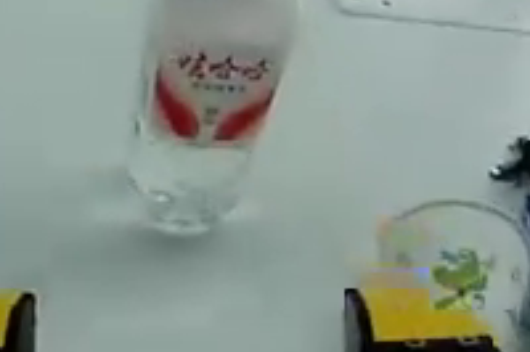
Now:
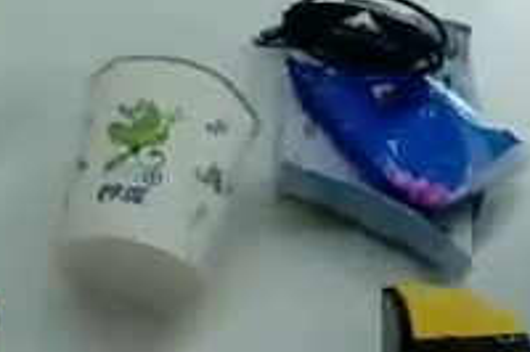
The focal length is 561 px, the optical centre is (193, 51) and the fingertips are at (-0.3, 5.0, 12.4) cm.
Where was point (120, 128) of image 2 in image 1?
[445, 272]
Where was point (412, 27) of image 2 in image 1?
out of view
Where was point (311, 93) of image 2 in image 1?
out of view
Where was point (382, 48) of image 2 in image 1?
out of view
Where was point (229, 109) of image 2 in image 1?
[518, 254]
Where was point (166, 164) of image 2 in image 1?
[486, 307]
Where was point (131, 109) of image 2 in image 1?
[454, 256]
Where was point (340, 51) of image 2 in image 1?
out of view
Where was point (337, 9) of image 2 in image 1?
out of view
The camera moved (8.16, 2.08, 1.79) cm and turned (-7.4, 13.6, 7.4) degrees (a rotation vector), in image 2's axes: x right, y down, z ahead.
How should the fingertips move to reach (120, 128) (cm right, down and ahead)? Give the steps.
In image 1: (445, 272)
Lens distortion: too large to triangulate
Depth ≈ 19.5 cm
Right of the camera = (x − centre x) × depth / focal length = (120 − 193) × 19.5 / 561 = -2.5 cm
Down from the camera = (y − centre y) × depth / focal length = (128 − 51) × 19.5 / 561 = 2.7 cm
From the fingertips = (right, down, depth) − fingertips = (-2.5, 2.7, 19.5) − (-0.3, 5.0, 12.4) = (-2.2, -2.3, 7.1) cm
Between the fingers? no
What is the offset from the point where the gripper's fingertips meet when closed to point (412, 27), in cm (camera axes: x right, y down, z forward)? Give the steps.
In image 1: out of view, so can't triangulate
Depth ≈ 33.6 cm
Right of the camera ≈ 13.9 cm
Down from the camera ≈ -1.5 cm
From the fingertips = (right, down, depth) − fingertips = (13.9, -1.5, 33.6) − (-0.3, 5.0, 12.4) = (14.2, -6.5, 21.2) cm
Between the fingers? no
